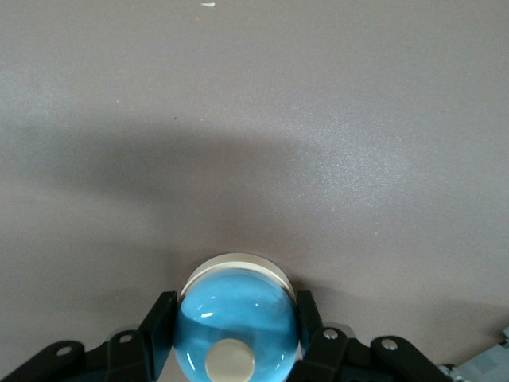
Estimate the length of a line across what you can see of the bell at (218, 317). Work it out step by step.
Physical size ≈ 5.3 cm
Opposite edges: (176, 317), (296, 317)
Size in the image = 296 − 176 = 120 px
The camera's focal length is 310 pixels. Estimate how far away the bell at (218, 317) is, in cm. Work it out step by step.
Distance from the camera = focal length × physical size ÷ size in the image = 310 × 5.3 ÷ 120 = 13.7 cm
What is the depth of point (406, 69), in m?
0.147
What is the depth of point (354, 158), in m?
0.151
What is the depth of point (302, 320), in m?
0.129
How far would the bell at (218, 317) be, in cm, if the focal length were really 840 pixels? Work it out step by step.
Distance from the camera = focal length × physical size ÷ size in the image = 840 × 5.3 ÷ 120 = 37.1 cm
